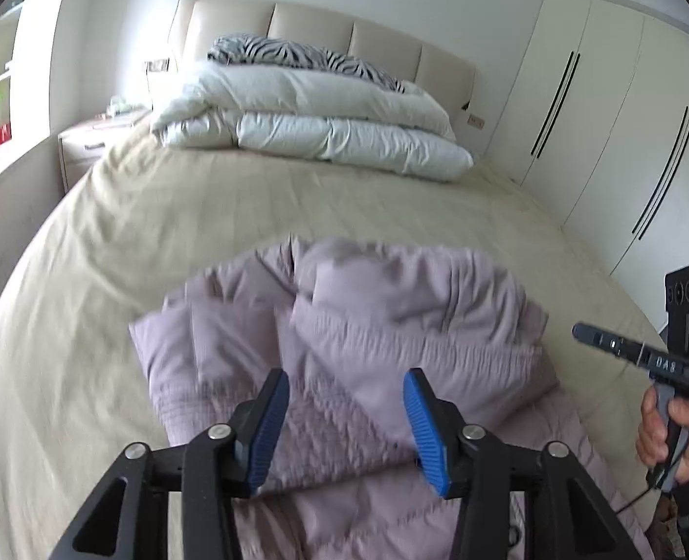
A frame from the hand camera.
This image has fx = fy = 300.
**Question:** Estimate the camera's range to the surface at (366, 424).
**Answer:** 20.4cm or so.

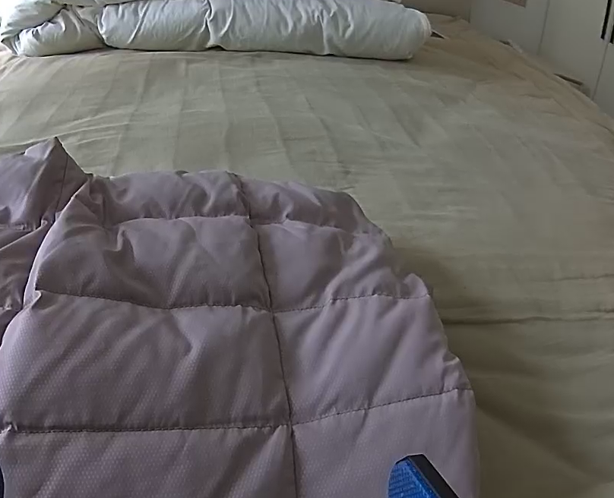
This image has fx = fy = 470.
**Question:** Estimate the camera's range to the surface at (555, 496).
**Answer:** 26.5cm or so.

